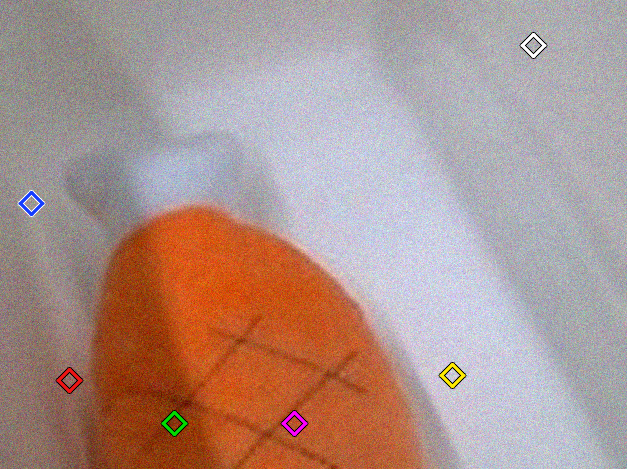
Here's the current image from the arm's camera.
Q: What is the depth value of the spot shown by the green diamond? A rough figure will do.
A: 243 mm
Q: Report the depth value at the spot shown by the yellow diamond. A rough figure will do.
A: 307 mm
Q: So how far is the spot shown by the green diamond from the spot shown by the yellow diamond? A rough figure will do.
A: 97 mm
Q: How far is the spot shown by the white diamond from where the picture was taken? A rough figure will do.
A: 346 mm
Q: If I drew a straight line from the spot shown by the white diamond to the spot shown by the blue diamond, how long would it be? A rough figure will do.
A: 170 mm
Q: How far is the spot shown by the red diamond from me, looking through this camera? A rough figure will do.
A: 292 mm
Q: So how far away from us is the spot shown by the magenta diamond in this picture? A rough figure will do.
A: 241 mm
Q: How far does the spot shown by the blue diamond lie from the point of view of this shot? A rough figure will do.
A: 318 mm
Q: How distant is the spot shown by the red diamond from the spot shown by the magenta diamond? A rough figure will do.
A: 83 mm
